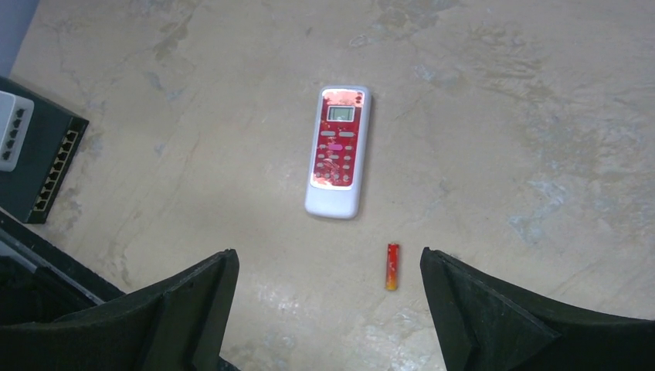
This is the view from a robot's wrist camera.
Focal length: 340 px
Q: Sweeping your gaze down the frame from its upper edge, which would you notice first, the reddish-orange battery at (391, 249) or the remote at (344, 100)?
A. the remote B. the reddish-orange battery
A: A. the remote
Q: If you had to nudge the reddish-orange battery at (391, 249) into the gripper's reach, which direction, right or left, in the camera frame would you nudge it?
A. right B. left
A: B. left
